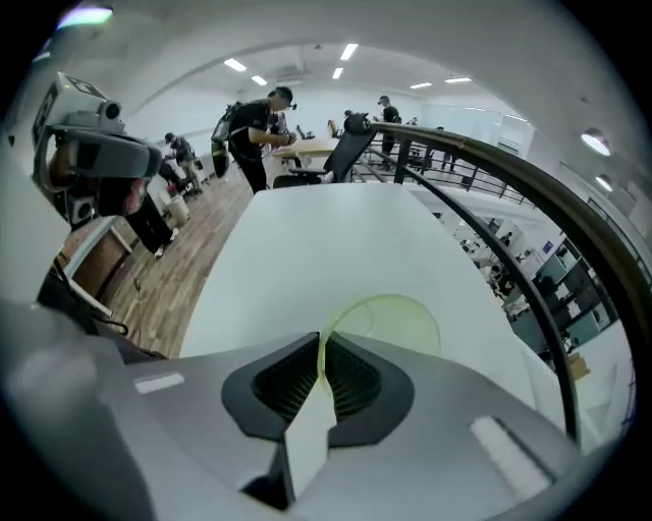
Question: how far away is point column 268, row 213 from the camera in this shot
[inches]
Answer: 18in

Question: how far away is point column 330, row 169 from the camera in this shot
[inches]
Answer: 49in

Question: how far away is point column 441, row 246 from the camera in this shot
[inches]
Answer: 13in

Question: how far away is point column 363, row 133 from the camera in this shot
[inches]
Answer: 38in

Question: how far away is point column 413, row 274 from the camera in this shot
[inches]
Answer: 11in

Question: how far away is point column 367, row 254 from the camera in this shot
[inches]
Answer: 12in

